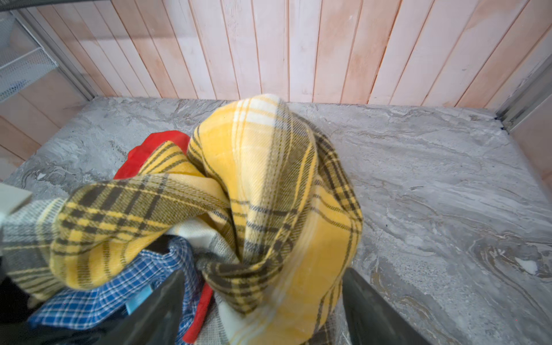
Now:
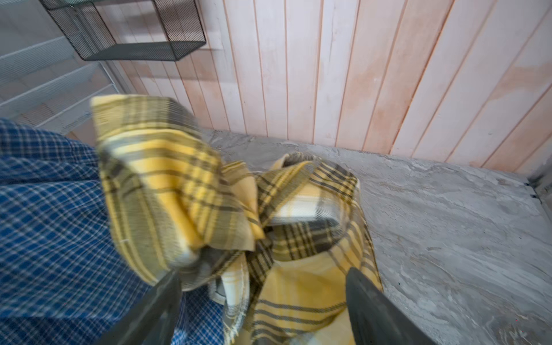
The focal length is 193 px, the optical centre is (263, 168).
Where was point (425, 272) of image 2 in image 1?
[410, 211]
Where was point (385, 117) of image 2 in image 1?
[362, 62]
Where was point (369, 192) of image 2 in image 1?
[351, 142]
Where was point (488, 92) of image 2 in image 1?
[464, 21]
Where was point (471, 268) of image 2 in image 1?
[452, 201]
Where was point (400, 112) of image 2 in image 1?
[378, 55]
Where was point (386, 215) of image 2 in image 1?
[369, 163]
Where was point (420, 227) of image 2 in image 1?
[403, 169]
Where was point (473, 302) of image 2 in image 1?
[455, 231]
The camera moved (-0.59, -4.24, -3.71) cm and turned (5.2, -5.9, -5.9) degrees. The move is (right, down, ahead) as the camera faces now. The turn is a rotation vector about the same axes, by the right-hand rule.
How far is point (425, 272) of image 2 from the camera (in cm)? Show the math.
In image 1: (410, 211)
Lens distortion: small, but non-square pixels can throw off triangulation
Estimated depth ≈ 31.5 cm
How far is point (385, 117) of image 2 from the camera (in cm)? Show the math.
In image 1: (362, 62)
Lens distortion: small, but non-square pixels can throw off triangulation
Estimated depth ≈ 45.6 cm
